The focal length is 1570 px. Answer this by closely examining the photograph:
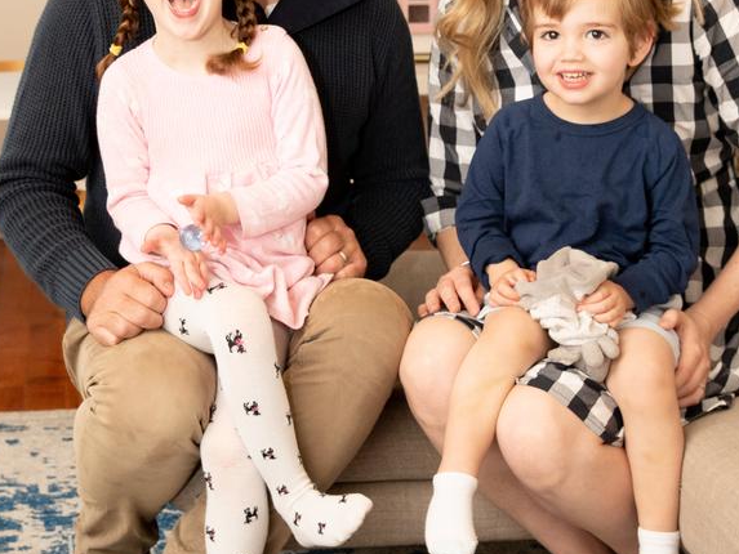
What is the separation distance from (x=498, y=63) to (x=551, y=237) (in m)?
0.33

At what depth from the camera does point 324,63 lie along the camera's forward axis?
86.7 inches

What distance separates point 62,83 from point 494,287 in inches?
26.3

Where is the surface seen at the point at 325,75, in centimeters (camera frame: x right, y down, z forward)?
(-6, -28, 220)

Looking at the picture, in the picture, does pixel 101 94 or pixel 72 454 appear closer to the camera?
pixel 101 94

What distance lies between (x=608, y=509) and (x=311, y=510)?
1.17 ft

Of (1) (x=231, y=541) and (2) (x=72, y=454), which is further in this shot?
(2) (x=72, y=454)

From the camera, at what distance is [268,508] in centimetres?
185

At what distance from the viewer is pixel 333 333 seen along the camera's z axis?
1919mm

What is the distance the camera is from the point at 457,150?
224 centimetres

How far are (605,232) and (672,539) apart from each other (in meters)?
0.38

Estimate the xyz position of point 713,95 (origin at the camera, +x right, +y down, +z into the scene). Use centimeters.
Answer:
(45, -24, 206)

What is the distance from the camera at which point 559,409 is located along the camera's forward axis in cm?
181

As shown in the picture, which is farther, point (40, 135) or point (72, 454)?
point (72, 454)

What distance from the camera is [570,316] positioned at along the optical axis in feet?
6.08

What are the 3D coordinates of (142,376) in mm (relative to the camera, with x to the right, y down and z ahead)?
(-264, 117, 1816)

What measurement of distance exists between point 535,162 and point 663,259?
20cm

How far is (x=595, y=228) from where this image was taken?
193cm

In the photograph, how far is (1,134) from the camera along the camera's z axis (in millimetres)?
4496

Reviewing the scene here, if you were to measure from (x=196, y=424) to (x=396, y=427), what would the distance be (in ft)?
1.07

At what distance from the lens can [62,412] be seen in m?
3.08
